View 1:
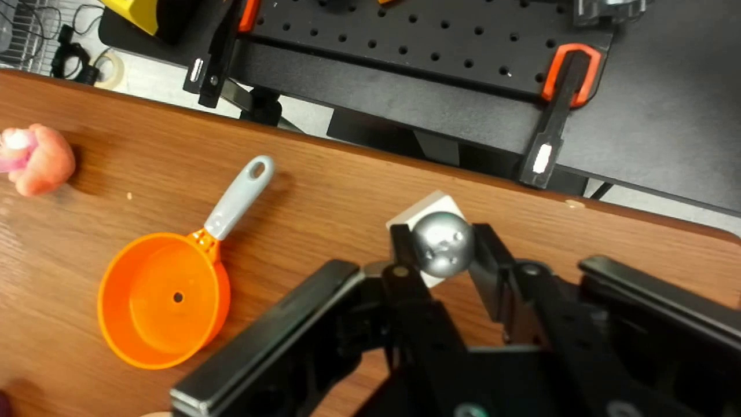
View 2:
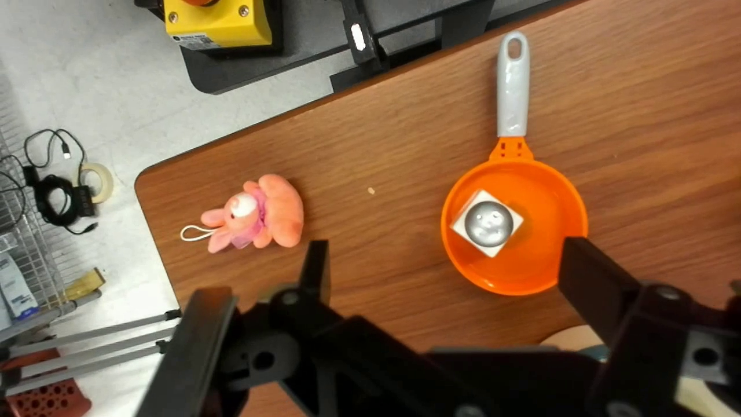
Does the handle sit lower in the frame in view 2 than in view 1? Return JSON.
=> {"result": "no"}
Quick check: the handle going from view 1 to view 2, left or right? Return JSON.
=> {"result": "right"}
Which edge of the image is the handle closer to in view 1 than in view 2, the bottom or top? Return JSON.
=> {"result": "bottom"}
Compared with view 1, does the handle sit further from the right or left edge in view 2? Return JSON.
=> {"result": "left"}
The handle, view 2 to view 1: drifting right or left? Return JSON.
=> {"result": "left"}
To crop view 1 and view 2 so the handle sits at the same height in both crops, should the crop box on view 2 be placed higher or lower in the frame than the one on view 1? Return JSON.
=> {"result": "higher"}
